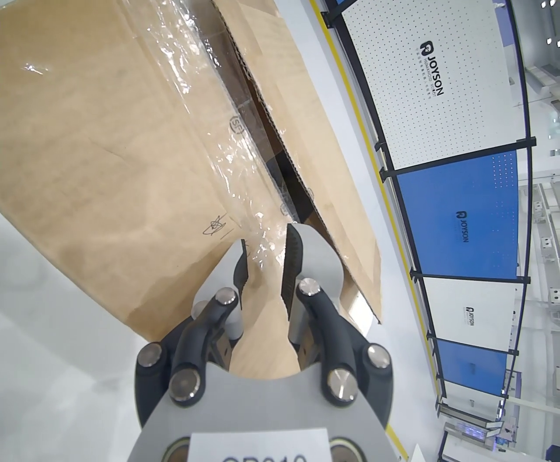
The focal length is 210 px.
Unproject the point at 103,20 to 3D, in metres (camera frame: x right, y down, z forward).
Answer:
(-0.077, -0.098, 0.085)

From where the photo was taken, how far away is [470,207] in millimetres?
1972

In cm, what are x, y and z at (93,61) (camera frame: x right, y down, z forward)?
(-8.0, -7.7, 8.6)

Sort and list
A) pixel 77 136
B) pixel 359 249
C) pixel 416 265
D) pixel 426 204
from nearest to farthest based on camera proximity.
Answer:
pixel 77 136 → pixel 359 249 → pixel 426 204 → pixel 416 265

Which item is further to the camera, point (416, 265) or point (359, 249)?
point (416, 265)

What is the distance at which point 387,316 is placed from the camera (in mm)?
2249

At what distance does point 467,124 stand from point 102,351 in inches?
99.05

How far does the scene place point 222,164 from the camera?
0.126m

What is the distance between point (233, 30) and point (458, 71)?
227.6 cm

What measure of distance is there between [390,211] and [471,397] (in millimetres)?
4302

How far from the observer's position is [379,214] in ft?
7.086

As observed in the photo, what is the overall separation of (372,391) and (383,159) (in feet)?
8.530

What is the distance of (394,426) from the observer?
2.395 metres

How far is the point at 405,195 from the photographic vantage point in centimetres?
231.8

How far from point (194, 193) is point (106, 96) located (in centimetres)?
5.9

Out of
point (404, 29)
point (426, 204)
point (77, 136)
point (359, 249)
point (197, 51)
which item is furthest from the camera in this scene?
point (426, 204)

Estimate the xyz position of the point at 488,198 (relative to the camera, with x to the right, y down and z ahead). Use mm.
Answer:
(2048, -313, 1825)

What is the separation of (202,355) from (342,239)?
0.461 ft

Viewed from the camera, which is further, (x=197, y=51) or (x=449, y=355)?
(x=449, y=355)

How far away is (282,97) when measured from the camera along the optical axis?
143 mm

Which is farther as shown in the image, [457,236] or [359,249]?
[457,236]

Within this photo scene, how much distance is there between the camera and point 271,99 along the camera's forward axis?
12.9cm

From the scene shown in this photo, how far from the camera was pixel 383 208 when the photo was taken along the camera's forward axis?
7.392 feet
